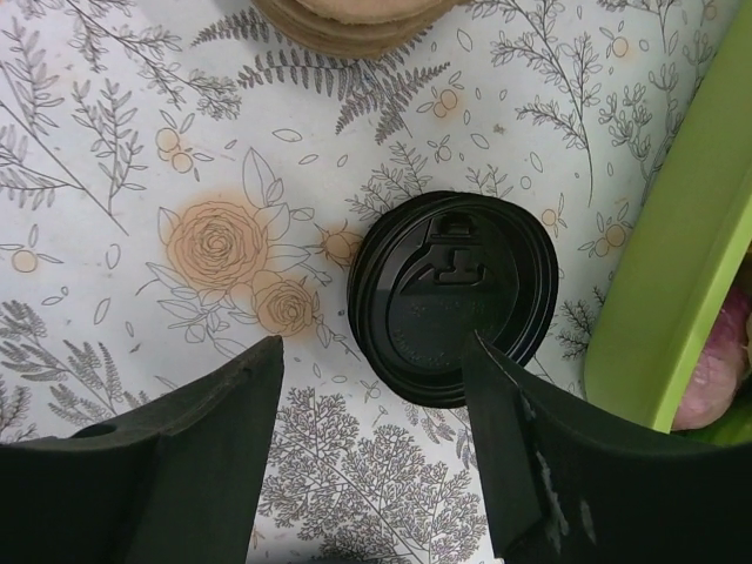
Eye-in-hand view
| the black lid at 452,264 left-right relation to gripper | Right. |
